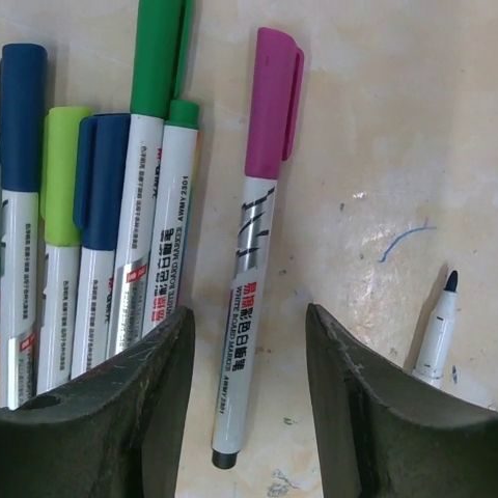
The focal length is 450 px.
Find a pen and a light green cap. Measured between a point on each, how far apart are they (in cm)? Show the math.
Pen: pixel (279, 54), depth ≈ 12.6 cm
Light green cap: pixel (65, 116), depth ≈ 12.8 cm
Offset in the image plane ≈ 6.3 cm
Depth offset = 12.8 - 12.6 = 0.2 cm
Distance = √(offset in the image plane² + depth offset²) = √(6.3² + 0.2²) = 6.3 cm
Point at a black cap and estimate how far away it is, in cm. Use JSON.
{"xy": [224, 461], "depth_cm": 15.7}
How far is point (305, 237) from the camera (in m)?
0.146
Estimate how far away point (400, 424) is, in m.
0.052
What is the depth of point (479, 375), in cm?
15.7
